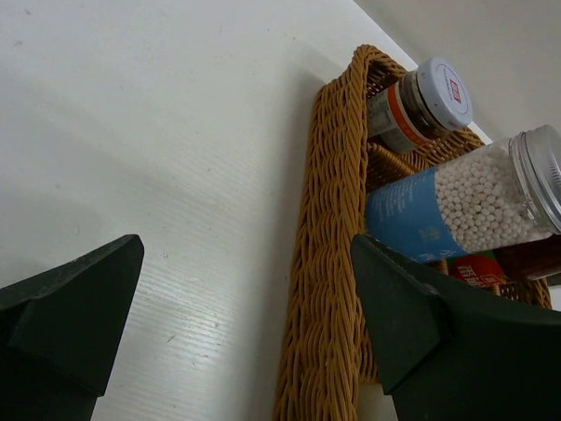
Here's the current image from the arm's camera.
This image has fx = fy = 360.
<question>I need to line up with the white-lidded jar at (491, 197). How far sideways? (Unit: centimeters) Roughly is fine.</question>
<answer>13 to the right</answer>
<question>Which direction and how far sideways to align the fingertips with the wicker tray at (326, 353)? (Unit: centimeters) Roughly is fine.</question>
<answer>4 to the right</answer>
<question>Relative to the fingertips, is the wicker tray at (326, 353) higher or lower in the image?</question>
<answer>lower</answer>
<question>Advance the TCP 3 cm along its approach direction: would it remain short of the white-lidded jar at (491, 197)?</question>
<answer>yes</answer>
